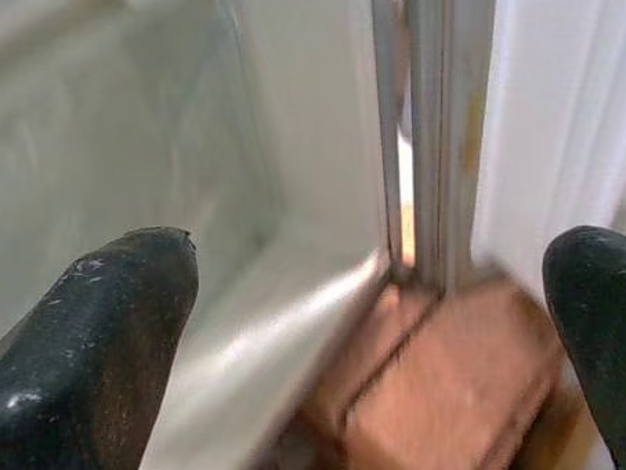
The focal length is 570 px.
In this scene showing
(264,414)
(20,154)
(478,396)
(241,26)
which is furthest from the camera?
(478,396)

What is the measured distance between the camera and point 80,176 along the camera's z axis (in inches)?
11.39

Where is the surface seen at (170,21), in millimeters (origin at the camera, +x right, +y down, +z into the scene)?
(-73, -111, 291)

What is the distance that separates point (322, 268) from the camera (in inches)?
17.24

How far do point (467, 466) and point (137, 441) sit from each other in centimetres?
36.9

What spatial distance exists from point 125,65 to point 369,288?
9.56 inches

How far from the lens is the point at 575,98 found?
237 millimetres

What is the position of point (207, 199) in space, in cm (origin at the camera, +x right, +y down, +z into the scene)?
(-7.1, -2.5, 38.7)

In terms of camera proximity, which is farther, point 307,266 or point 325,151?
point 307,266

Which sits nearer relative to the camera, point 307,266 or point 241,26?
point 241,26

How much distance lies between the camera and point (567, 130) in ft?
0.822

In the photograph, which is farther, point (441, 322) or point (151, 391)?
point (441, 322)

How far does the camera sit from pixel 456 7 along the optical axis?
0.257m

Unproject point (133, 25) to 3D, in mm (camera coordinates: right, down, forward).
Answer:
(-86, -101, 272)

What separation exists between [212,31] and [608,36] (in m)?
0.207

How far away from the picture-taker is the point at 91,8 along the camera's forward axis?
0.812 ft

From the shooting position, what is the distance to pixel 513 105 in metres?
0.276

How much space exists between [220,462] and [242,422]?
28 mm

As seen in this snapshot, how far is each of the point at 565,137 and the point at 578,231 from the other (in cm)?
18.0

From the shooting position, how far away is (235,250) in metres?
0.437

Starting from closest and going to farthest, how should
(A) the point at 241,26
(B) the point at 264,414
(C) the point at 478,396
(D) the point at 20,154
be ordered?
(D) the point at 20,154
(A) the point at 241,26
(B) the point at 264,414
(C) the point at 478,396

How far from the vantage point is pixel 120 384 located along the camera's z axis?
0.239ft
